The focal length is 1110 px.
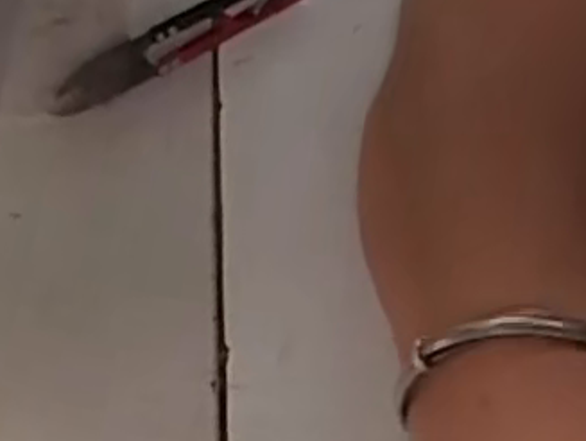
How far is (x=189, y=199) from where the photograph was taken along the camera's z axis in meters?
0.360

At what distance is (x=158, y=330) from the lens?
13.45 inches

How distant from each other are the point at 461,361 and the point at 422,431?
0.019m

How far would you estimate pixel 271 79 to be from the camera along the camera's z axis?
39.6cm

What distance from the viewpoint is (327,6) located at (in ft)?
1.365

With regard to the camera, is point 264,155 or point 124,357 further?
point 264,155

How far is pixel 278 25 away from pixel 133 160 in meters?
0.081

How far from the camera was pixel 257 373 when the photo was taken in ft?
1.092

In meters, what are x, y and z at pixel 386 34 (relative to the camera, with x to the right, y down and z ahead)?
(0.034, -0.069, 0.421)

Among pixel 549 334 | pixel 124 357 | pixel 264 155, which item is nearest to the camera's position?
pixel 549 334

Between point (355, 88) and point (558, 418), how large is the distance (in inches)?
6.67

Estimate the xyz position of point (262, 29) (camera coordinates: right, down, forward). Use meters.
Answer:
(-0.011, -0.069, 0.405)

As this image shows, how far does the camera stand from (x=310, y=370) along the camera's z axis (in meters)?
0.338

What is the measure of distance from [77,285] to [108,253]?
1.4cm

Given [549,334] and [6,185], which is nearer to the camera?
[549,334]

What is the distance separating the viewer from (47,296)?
34.6cm

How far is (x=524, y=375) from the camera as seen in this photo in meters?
0.269

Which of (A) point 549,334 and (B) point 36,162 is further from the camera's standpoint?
(B) point 36,162

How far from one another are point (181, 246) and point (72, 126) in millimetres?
58

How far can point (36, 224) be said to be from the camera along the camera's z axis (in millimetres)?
355

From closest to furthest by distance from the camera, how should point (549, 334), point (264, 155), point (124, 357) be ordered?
point (549, 334), point (124, 357), point (264, 155)

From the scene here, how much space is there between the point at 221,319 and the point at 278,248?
0.033 metres

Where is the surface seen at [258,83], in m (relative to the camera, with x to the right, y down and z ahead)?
(-0.012, -0.048, 0.393)
